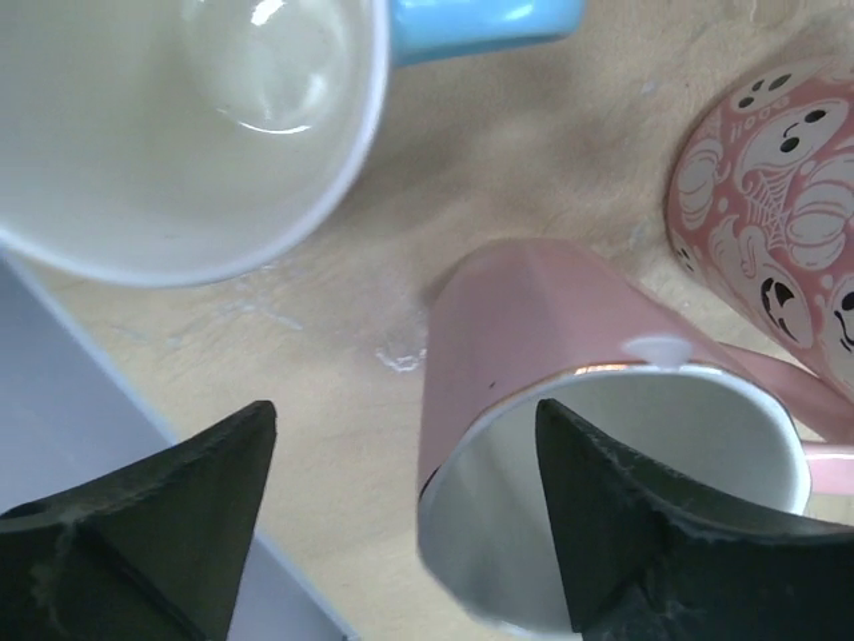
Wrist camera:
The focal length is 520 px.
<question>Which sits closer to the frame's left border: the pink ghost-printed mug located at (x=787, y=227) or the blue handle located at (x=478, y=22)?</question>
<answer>the blue handle</answer>
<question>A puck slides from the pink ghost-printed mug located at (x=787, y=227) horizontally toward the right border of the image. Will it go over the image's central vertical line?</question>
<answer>no</answer>
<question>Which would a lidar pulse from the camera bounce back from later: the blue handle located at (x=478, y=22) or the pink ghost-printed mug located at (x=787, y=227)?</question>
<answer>the pink ghost-printed mug</answer>
